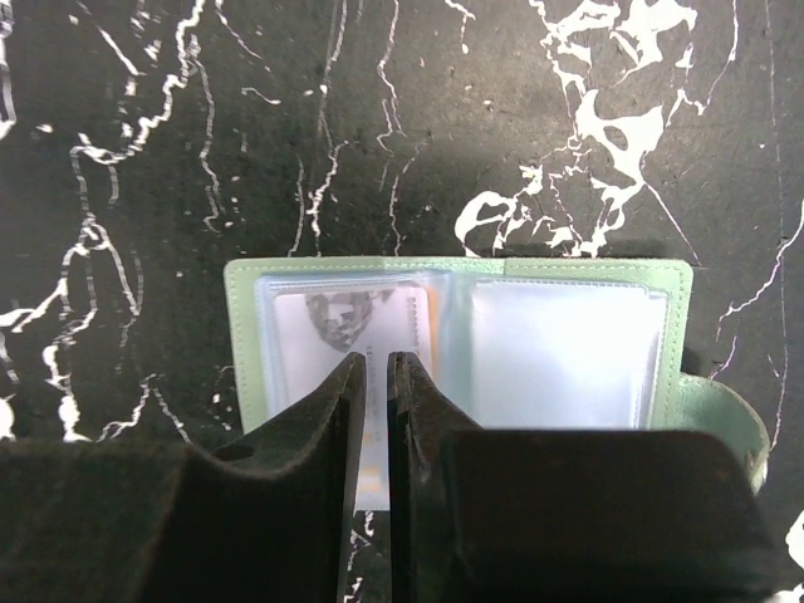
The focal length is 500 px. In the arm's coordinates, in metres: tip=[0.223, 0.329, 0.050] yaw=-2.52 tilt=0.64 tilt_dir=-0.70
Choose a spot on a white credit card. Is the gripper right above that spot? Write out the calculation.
White credit card: at (322, 325)
Spot straight below the gripper: (391, 334)
Offset right in the image ≈ -0.025 m
Offset up in the image ≈ 0.002 m
Image right, in the arm's axes = (cos(yaw), sin(yaw)) = (cos(-2.52), sin(-2.52)) = (-0.813, -0.582)
Image up, in the arm's axes = (-sin(yaw), cos(yaw)) = (0.582, -0.813)
Move = offset right · image right + offset up · image up = -0.025 · (-0.813, -0.582) + 0.002 · (0.582, -0.813) = (0.021, 0.013) m
Target = tip + move = (0.223, 0.329) + (0.021, 0.013) = (0.244, 0.342) m
Distance to move = √(0.021² + 0.013²) = 0.025 m
Lined up (within 0.02 m)? 0.025 ≥ 0.02, so no
